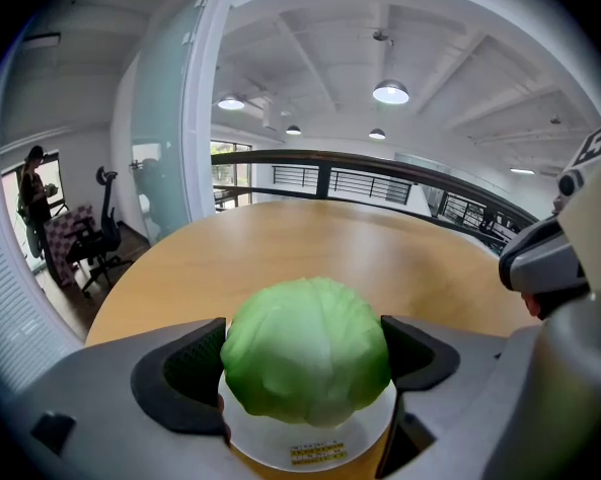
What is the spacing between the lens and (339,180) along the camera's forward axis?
5.74 metres

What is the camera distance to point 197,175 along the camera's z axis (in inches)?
30.51

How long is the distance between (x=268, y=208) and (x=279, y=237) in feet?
0.81

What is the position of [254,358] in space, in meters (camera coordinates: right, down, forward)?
(-0.025, 0.065, 0.069)

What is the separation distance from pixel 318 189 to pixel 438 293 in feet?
2.36

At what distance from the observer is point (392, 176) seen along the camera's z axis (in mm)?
654

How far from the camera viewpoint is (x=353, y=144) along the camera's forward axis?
5.17m

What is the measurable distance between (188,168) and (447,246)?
3.987 ft

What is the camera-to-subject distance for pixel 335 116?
477.0cm

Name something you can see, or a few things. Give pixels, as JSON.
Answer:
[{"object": "cabbage", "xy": [306, 350]}, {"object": "dish", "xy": [314, 449]}]

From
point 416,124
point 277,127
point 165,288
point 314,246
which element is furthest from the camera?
point 416,124

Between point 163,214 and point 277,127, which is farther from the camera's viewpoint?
point 277,127

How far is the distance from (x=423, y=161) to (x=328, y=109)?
4.31 metres

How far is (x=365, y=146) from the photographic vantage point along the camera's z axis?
5.10 meters

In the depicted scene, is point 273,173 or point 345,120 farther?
point 273,173

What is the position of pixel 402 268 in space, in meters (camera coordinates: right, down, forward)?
(0.187, 0.052, 0.244)

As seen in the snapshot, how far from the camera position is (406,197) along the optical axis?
4950 mm

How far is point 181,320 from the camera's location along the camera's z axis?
0.421 feet
